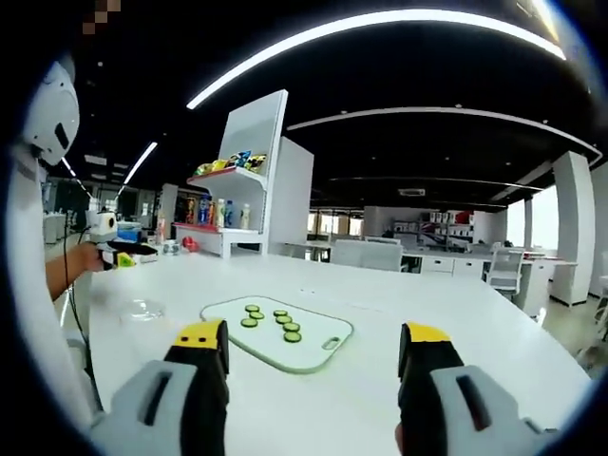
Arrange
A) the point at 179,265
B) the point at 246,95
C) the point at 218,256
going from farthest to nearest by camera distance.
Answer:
the point at 246,95 > the point at 218,256 > the point at 179,265

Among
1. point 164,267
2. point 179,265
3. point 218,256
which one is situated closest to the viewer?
point 164,267

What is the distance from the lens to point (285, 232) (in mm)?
3225

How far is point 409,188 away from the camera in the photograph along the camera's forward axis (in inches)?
205.85

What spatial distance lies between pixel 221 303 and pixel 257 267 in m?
0.50

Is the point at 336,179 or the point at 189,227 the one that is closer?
the point at 189,227

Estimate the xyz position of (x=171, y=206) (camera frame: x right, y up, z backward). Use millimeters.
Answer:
(-5174, 790, -5765)

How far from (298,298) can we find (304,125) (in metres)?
3.42

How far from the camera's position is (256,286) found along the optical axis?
0.61 metres

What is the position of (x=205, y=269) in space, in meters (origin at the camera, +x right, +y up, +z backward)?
(-0.456, -0.167, -0.724)

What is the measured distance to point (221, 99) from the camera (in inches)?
97.44

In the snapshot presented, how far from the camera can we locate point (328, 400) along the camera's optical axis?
0.17 meters

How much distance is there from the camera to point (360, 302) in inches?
20.81

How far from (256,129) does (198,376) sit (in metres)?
1.69

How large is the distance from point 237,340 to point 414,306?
460 mm

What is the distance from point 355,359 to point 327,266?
2.808ft

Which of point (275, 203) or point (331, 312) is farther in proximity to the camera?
point (275, 203)

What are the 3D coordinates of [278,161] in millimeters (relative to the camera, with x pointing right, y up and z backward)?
(-601, 1083, -3042)

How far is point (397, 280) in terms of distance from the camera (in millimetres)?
808

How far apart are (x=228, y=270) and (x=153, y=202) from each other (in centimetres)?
699.6

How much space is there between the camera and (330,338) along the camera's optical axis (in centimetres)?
31.6

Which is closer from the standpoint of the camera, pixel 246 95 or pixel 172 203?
pixel 246 95

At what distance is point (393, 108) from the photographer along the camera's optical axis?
229.0cm
